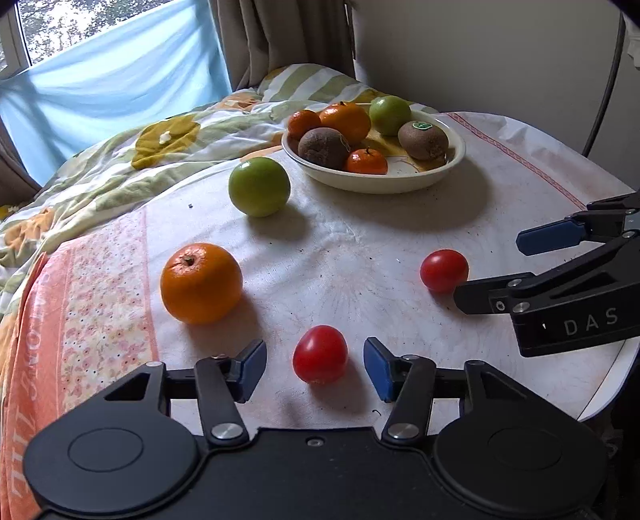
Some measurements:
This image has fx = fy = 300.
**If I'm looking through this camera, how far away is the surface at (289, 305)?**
~20.8 cm.

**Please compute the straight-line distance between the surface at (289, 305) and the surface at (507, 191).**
~26.3 cm.

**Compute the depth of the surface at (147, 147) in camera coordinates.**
~80.5 cm.

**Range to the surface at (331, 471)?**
~5.1 cm.

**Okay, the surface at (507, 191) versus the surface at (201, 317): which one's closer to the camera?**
The surface at (201, 317).

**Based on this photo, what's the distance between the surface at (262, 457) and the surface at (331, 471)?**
~1.5 cm.

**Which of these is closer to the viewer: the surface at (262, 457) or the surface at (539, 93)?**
The surface at (262, 457).

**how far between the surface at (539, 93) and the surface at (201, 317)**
~97.2 cm.

